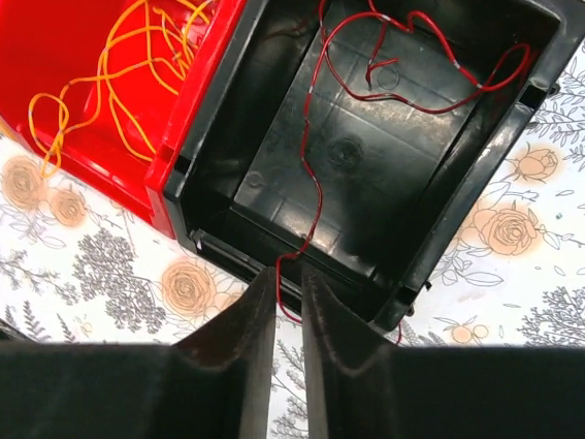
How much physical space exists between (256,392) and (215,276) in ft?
0.649

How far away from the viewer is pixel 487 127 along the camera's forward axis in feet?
0.551

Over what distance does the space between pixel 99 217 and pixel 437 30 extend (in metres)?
0.243

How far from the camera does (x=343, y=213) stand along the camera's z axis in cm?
24.5

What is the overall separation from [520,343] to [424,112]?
5.75 inches

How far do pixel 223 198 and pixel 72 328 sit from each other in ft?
0.566

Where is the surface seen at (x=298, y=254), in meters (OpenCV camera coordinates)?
(0.004, 0.021, 0.247)

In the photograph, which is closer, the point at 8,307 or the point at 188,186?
the point at 188,186

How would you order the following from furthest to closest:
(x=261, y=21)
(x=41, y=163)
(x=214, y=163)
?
1. (x=41, y=163)
2. (x=214, y=163)
3. (x=261, y=21)

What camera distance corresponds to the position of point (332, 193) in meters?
0.245

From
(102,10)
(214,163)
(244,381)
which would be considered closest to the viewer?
(244,381)

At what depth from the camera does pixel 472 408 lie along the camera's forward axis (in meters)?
0.031

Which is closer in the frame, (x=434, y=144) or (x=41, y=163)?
(x=434, y=144)

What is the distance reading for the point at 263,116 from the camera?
8.83 inches

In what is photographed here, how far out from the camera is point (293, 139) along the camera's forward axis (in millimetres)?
245

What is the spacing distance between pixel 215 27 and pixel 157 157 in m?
0.061

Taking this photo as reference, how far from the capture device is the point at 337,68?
0.767 feet

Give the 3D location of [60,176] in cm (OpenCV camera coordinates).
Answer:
(-16.6, -3.1, 28.9)

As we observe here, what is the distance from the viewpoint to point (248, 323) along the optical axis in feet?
0.296

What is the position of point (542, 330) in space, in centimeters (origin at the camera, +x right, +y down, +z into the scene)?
(14.5, 6.4, 23.2)

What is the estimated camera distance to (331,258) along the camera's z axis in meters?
0.251

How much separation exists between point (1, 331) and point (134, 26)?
27.7 cm

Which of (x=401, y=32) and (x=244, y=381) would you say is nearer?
(x=244, y=381)
